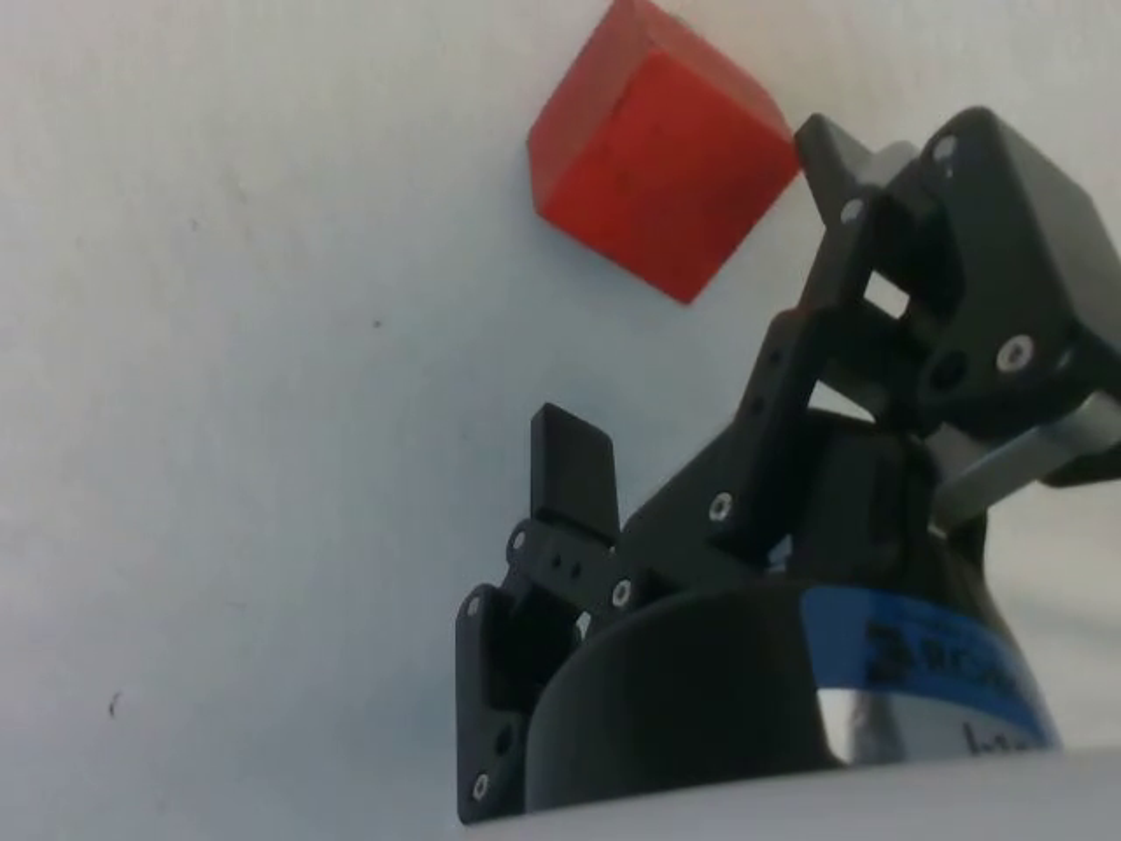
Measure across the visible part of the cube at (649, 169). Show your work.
Real size ≈ 6.3 cm
Edge pixels: (595, 251), (725, 56)
Size in the image = √((725 - 595)² + (251 - 56)²) = 234 px
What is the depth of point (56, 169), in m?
0.297
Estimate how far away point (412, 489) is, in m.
0.377
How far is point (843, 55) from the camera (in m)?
0.293
